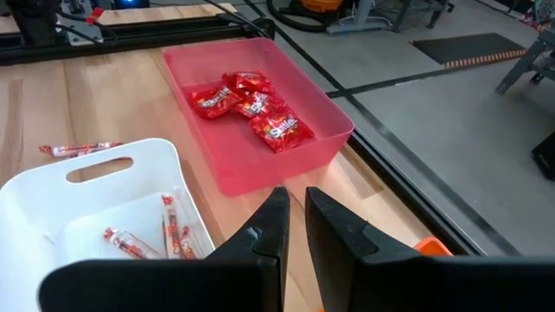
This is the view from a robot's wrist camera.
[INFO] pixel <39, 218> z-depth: 25.5 cm.
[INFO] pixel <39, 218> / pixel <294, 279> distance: 24.6 cm.
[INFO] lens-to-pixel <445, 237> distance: 33.0 cm.
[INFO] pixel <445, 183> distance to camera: 156.7 cm.
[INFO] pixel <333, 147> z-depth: 36.0 cm.
